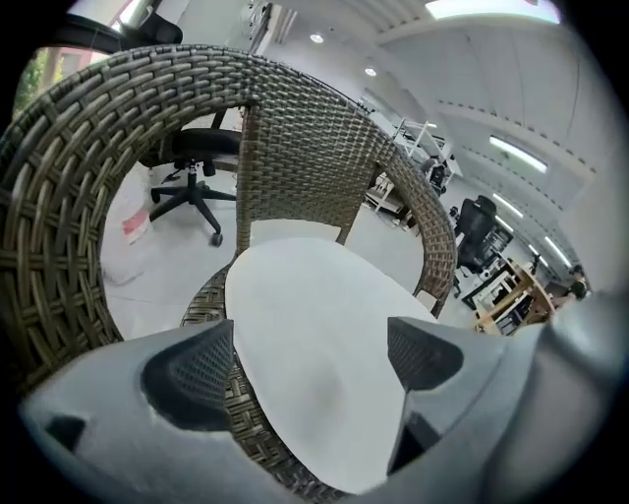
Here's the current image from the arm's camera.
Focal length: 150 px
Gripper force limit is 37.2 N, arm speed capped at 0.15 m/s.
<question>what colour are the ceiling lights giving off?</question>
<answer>The ceiling lights are white.</answer>
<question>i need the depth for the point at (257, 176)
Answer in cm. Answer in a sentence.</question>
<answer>Along the camera's viewing axis, the point at (257, 176) is 20.4 centimeters out.</answer>
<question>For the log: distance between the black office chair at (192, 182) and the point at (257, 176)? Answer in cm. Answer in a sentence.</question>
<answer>The actual distance between the black office chair at (192, 182) and the point at (257, 176) is close to 80.3 centimeters.</answer>
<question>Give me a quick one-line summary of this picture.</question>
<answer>A two-fingered gripper faces a woven wicker armchair with a flat white piece on its seat, in a bright workspace with office chairs and other furniture behind.</answer>
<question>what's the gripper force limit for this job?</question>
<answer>37.2 N</answer>
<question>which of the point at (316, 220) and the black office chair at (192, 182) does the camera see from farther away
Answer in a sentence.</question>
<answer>Measured from the camera, the farther of the point at (316, 220) and the black office chair at (192, 182) is the black office chair at (192, 182).</answer>
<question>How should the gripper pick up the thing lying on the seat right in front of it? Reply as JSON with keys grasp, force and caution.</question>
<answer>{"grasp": "pinch one edge between the two fingers", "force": "light", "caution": "avoid catching the woven seat underneath"}</answer>
